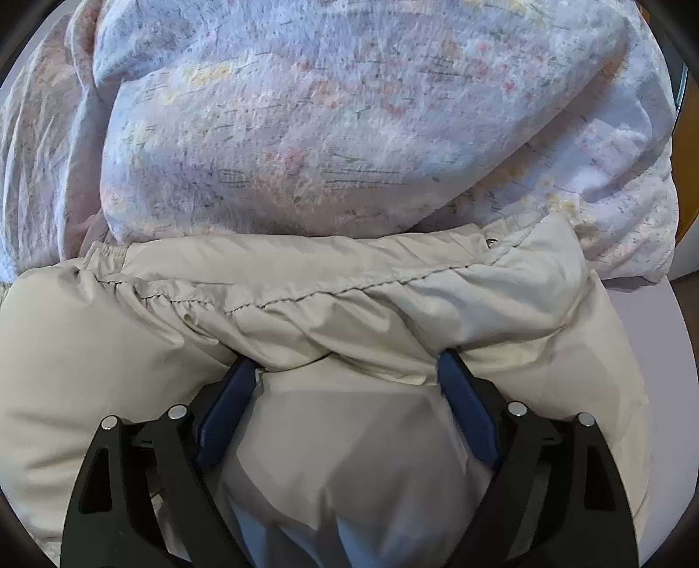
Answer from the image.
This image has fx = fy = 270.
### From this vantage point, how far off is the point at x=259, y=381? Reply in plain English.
About 102 mm.

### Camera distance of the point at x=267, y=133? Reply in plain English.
That's 103 mm.

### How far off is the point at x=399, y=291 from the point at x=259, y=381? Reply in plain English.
Straight line: 66 mm.

